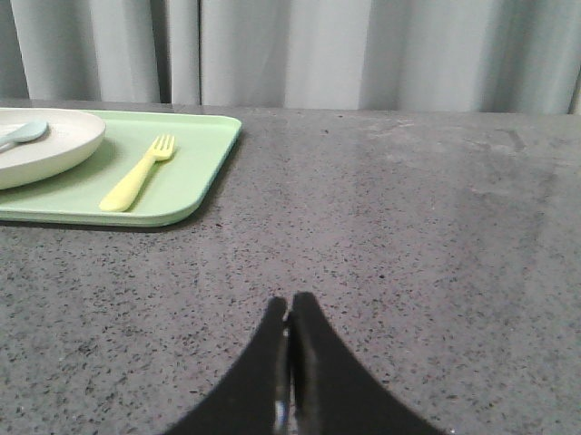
what is distance between the surface at (571, 383) and the surface at (251, 380)
I need it in cm. 19.1 cm
Where along the depth axis is the surface at (24, 254), counting from the camera (cm)? 29.0 cm
How far from the camera would you say the surface at (562, 304) is (cm)? 25.3 cm
Can you estimate how far the surface at (175, 164) is from the surface at (24, 254) (cm)? 16.9 cm
Next, the distance between the surface at (61, 121) and the surface at (562, 304). I need it in cm. 49.6 cm
Going by depth from the camera, is the surface at (51, 408) the nearer one relative to the surface at (175, 164)? Write 1 for yes and 0 for no. 1
Depth to the surface at (61, 121), please. I need it in cm. 49.8 cm
